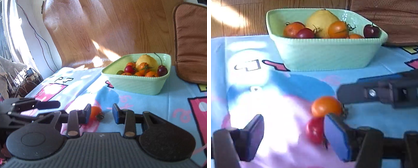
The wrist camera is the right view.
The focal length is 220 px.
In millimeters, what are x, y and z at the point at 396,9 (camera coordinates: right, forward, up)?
(220, 530, 192)

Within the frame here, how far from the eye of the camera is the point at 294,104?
242 mm

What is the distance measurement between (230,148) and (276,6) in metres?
0.407

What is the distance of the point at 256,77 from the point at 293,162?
13.6 cm

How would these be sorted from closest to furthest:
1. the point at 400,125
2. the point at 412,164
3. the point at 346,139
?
the point at 412,164 → the point at 346,139 → the point at 400,125

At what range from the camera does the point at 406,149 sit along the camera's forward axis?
8.6cm

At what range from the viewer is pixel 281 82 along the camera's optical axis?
0.892 feet

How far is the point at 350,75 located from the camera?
0.306 m

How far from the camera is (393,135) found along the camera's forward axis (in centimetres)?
21.7

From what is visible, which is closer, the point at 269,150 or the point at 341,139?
the point at 341,139

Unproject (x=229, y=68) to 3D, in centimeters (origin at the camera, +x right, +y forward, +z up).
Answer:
(-11.8, 29.1, 2.1)

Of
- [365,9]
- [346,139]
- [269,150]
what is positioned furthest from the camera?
[365,9]

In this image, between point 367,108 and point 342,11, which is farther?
point 342,11

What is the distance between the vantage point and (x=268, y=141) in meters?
0.197

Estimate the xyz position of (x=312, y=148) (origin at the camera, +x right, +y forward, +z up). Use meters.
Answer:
(-0.001, 0.195, -0.058)

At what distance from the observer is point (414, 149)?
0.269 feet

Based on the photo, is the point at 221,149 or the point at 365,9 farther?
the point at 365,9

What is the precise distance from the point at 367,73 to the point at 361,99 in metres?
0.138

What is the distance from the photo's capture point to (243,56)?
32.0 cm

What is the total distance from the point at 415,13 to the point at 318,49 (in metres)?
0.430

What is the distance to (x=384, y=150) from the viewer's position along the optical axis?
0.098m

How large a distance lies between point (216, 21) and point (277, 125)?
295 mm
